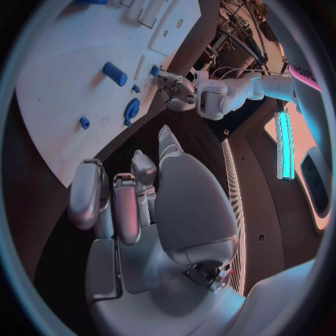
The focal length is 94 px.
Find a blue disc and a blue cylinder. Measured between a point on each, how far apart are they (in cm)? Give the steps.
Blue disc: pixel (131, 108), depth ≈ 24.0 cm
Blue cylinder: pixel (115, 73), depth ≈ 9.0 cm
Offset across the image ≈ 4.9 cm
Depth offset = 24.0 - 9.0 = 15.0 cm
Distance = √(offset across the image² + depth offset²) = √(4.9² + 15.0²) = 15.8 cm
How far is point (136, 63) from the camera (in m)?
0.148
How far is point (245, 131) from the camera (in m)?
1.956
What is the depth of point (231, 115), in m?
2.257
